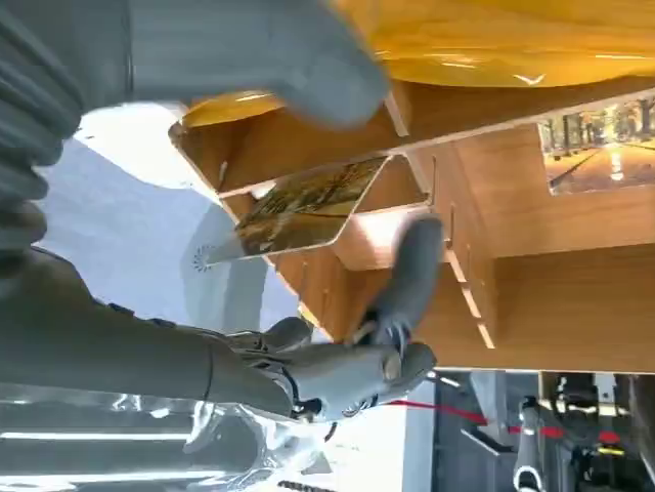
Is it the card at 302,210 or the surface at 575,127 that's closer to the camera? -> the card at 302,210
